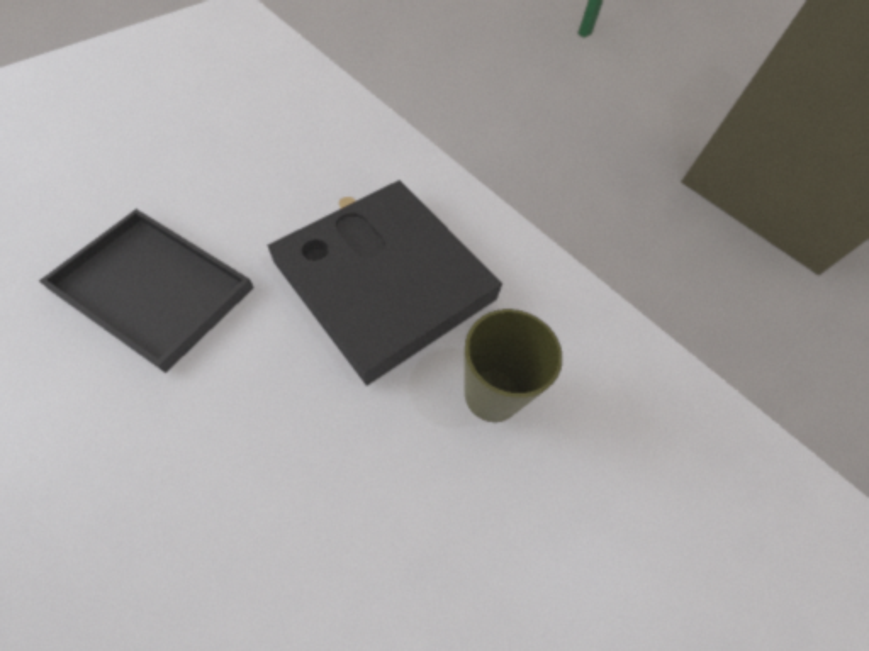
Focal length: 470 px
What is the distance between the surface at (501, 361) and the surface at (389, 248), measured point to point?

About 14.8 cm.

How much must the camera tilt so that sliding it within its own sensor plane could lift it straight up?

About 60°.

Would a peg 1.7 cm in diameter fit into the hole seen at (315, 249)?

Yes.

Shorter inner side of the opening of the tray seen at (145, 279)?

About 9.6 cm.

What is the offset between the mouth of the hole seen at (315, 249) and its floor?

About 1.4 cm.

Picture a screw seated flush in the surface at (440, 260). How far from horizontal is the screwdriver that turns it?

About 90°.

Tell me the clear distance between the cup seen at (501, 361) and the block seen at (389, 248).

About 4.2 cm.

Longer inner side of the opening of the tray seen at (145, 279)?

About 13.8 cm.

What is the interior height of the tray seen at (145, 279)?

About 1.0 cm.

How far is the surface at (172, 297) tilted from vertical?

About 90°.

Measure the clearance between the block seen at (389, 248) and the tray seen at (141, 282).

About 2.8 cm.

